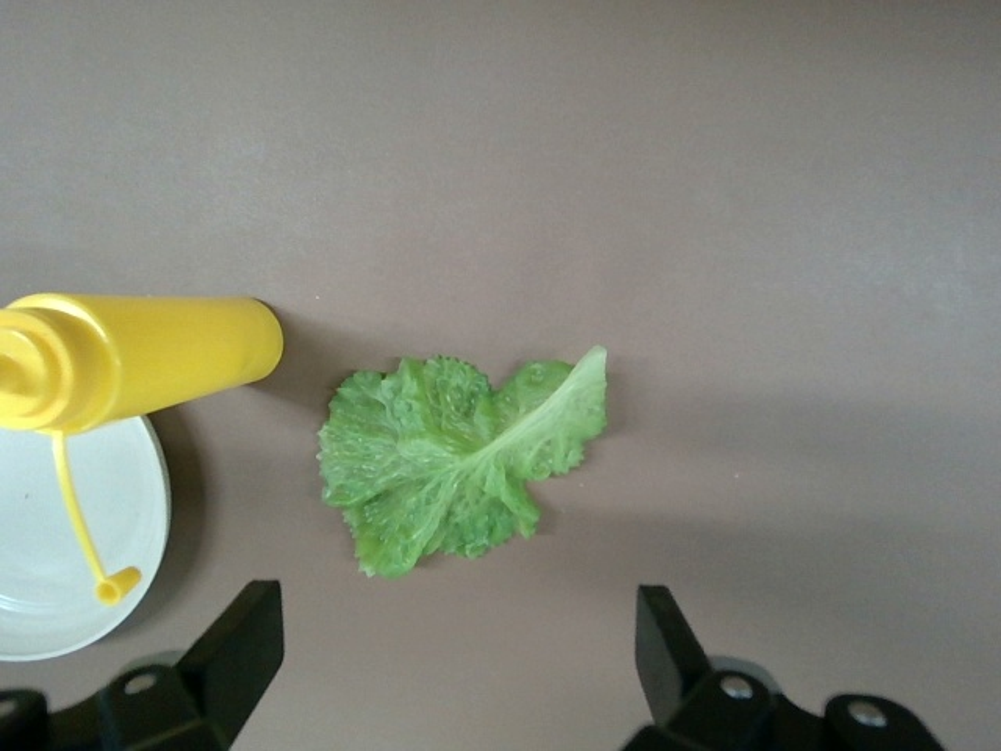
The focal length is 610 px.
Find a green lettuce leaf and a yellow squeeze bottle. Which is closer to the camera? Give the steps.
Green lettuce leaf: pixel (429, 452), depth ≈ 31.4 cm
Yellow squeeze bottle: pixel (88, 360), depth ≈ 19.4 cm
Depths: 19.4 < 31.4
Closer to the camera: yellow squeeze bottle
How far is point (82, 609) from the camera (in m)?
0.349
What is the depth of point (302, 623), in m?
0.356
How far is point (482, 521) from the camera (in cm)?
33.4
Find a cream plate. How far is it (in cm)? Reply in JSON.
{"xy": [53, 617], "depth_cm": 35.1}
